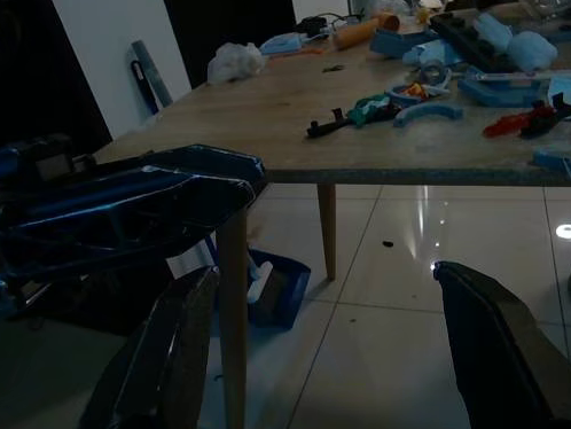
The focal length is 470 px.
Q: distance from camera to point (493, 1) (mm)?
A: 841 millimeters
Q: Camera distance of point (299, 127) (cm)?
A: 56.3 centimeters
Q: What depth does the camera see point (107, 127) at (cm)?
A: 104.1 centimeters
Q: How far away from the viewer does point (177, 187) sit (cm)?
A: 13.1 centimeters
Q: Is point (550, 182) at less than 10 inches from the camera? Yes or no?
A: No
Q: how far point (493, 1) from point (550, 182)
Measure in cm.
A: 60.4 centimeters
